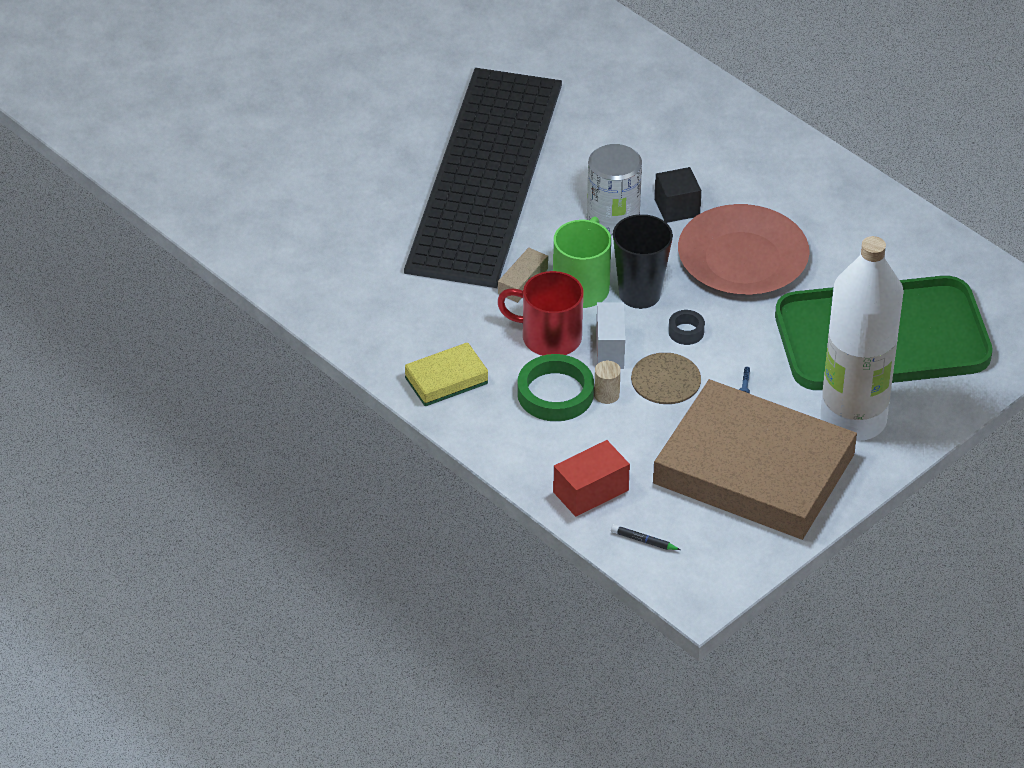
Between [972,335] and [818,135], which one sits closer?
[972,335]

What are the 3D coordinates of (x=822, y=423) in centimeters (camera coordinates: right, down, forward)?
(40.2, 5.1, 424.4)

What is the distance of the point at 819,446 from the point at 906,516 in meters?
0.944

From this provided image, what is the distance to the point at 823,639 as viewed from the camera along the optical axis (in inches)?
194.87

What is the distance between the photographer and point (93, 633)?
494.9 centimetres

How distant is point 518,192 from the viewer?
4.589m

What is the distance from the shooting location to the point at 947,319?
174.61 inches

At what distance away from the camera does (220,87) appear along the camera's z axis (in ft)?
15.633

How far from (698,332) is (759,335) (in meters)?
0.087

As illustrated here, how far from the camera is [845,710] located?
4855 mm

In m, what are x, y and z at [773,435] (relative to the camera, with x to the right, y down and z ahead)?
(0.337, 0.066, 4.228)

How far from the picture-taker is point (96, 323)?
5.412m

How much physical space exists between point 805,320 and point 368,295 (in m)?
0.594

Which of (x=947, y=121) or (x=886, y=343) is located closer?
(x=886, y=343)

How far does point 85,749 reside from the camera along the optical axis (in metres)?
4.795

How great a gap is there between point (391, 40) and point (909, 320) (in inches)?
36.41

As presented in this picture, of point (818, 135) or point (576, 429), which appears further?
point (818, 135)
